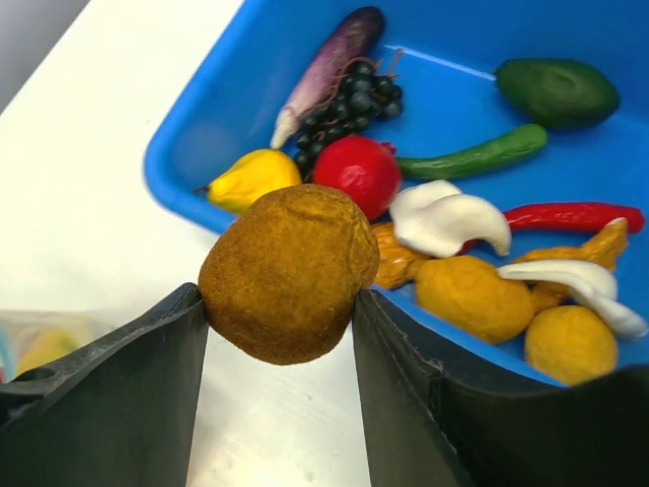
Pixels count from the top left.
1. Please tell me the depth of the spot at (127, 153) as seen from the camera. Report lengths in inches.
Somewhere near 18.6 inches.
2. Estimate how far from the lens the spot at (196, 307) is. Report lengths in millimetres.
Depth: 125 millimetres.
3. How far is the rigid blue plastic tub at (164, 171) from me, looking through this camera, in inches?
12.5 inches from the camera.
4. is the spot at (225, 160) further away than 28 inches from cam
No.
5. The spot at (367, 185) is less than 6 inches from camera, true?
No.
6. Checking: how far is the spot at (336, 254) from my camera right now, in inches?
The spot at (336, 254) sits about 5.0 inches away.
